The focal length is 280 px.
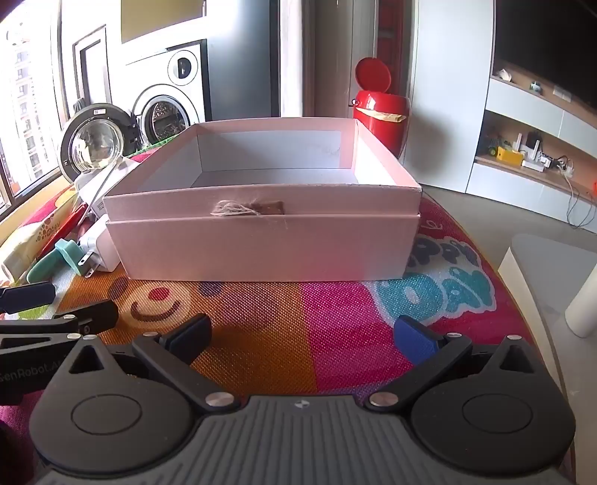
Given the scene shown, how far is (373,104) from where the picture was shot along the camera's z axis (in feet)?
3.31

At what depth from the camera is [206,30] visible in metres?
0.91

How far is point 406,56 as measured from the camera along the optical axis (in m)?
1.25

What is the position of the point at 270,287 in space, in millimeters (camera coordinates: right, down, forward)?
(-21, 23, 184)

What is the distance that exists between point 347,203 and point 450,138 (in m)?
1.57

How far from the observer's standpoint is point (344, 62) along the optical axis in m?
1.11

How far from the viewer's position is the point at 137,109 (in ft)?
4.02

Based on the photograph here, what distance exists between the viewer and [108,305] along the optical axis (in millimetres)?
140

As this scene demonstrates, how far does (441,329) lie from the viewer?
0.503 ft

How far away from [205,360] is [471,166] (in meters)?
1.74

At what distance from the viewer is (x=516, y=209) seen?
141.5cm

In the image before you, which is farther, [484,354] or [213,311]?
[213,311]

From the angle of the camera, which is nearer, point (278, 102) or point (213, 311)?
point (213, 311)

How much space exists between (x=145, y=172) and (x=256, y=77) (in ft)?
3.55

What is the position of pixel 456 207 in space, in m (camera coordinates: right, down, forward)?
(0.866, -0.246, 1.383)

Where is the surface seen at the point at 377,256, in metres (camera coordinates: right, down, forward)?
(0.048, 0.003, 0.173)

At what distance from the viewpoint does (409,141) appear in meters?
1.44

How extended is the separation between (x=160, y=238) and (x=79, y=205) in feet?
0.60

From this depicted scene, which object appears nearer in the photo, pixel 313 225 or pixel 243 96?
pixel 313 225

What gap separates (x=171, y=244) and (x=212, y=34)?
49.92 inches

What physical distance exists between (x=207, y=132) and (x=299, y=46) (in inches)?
36.00

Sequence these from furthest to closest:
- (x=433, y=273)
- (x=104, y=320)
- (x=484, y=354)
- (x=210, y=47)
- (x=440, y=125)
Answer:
(x=440, y=125)
(x=210, y=47)
(x=433, y=273)
(x=104, y=320)
(x=484, y=354)

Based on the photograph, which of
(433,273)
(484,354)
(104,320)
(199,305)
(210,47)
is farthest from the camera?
(210,47)
